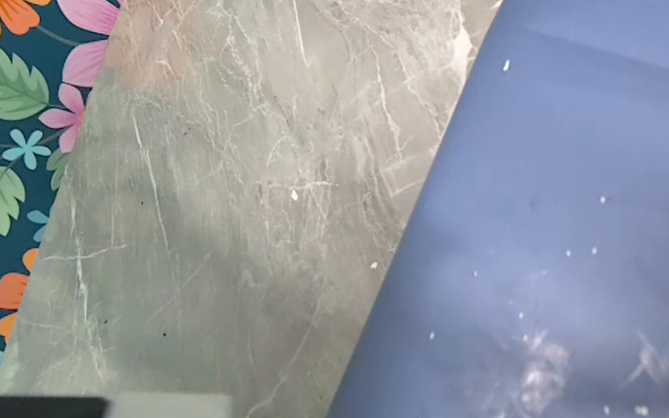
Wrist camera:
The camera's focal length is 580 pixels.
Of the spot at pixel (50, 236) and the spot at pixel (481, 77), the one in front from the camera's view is the spot at pixel (481, 77).
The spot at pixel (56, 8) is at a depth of 593mm.
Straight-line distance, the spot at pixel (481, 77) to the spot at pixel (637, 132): 40mm.
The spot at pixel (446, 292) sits 125mm from the camera.
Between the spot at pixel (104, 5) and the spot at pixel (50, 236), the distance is 205mm.
